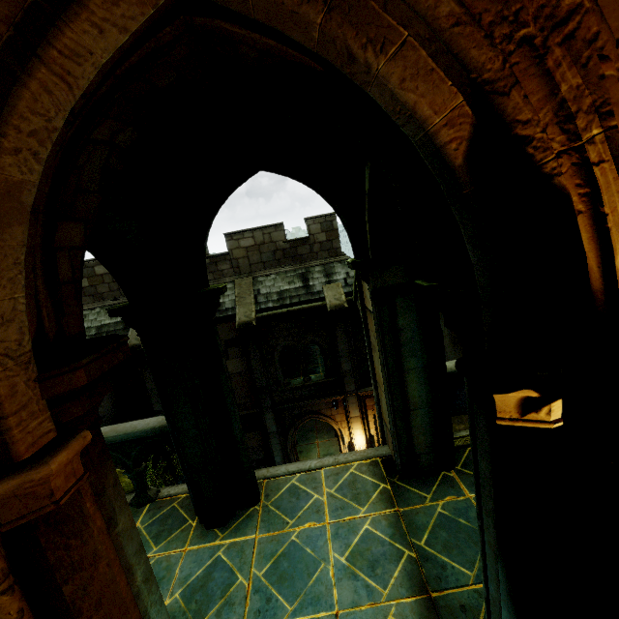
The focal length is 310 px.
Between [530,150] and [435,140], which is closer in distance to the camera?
[530,150]

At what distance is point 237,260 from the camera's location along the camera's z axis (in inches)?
550

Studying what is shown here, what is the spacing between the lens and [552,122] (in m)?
0.87

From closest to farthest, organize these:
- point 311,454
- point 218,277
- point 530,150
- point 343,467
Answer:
point 530,150 < point 343,467 < point 218,277 < point 311,454

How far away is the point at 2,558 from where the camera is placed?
3.75 ft

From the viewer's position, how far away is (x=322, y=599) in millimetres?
3230

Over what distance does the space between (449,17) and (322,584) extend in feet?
14.9

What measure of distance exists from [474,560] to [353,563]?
1298 millimetres

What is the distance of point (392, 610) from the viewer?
301 centimetres

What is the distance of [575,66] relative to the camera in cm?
80

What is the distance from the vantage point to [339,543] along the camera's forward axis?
3791mm

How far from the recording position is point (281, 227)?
1377 centimetres

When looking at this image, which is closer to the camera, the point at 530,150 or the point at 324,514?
the point at 530,150

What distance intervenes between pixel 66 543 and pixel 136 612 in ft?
2.95

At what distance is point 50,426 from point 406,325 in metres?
3.67

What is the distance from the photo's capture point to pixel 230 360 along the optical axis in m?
13.5

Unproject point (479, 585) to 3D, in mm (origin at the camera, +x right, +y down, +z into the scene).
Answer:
(1692, 2753, 3086)

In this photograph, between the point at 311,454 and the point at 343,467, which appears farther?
the point at 311,454

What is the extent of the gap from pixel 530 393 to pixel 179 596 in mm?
4450

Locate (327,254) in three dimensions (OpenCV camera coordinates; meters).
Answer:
(0.81, -2.48, 14.04)

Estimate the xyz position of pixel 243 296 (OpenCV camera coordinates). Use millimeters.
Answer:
(-2881, -568, 13461)

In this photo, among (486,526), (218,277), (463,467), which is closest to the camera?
(486,526)

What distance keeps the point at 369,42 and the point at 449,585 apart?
4.39m
